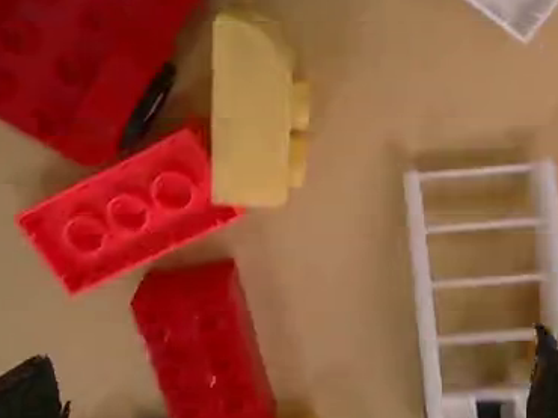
Operator: Which border of the image, right or left, is nearer to the red brick at (131, 209)?
Robot: Left
Operator: If the photo were read like a map with north at the top, which of the red brick at (131, 209) or the pale yellow sloped block at (252, 106) would be further south?
Robot: The red brick
Operator: Quick one: tapping the pale yellow sloped block at (252, 106) to move it farther from the red brick at (131, 209). left or right side, as seen in the image?
Robot: Left
